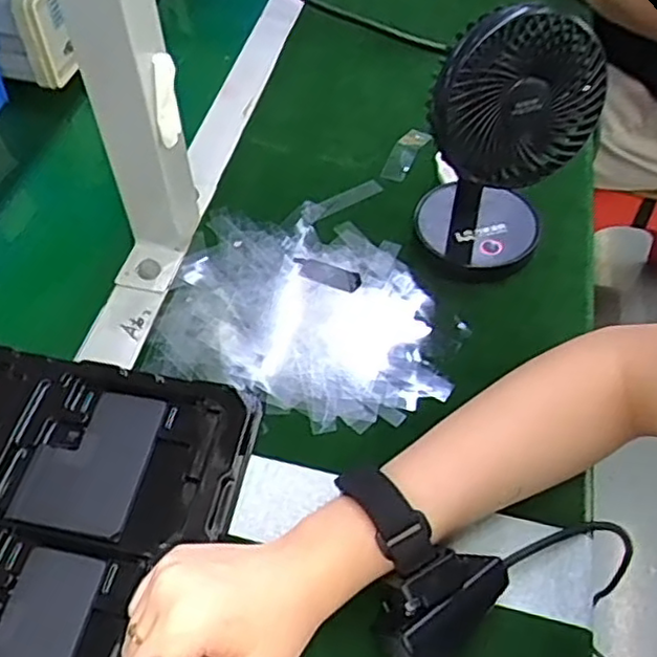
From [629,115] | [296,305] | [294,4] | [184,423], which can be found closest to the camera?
[184,423]

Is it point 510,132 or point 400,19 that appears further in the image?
point 400,19

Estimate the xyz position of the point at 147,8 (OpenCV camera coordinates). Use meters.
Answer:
(-0.107, -0.188, 0.412)

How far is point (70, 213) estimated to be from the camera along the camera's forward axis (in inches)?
29.94

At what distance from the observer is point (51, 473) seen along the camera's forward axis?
0.422m

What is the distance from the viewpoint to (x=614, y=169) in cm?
122.3

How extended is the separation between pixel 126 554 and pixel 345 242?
0.297 m

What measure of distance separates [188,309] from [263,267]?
68 mm

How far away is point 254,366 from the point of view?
0.490m

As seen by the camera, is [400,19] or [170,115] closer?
[170,115]

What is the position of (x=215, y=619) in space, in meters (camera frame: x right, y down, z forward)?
(-0.050, 0.129, 0.317)

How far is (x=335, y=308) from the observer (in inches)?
20.76

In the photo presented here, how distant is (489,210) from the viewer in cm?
56.5

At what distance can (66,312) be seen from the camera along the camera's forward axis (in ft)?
2.505

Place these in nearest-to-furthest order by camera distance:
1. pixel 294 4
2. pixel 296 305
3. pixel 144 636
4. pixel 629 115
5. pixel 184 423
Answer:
1. pixel 144 636
2. pixel 184 423
3. pixel 296 305
4. pixel 294 4
5. pixel 629 115

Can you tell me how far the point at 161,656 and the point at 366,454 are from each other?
0.188m

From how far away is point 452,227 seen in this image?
557mm

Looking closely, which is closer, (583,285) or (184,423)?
(184,423)

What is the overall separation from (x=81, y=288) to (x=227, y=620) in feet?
1.765

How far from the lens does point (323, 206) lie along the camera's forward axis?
601mm

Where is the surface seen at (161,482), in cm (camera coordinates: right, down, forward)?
(-9.9, 9.1, 42.0)

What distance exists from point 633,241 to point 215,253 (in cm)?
171.4

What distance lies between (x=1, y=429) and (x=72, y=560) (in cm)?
10.1
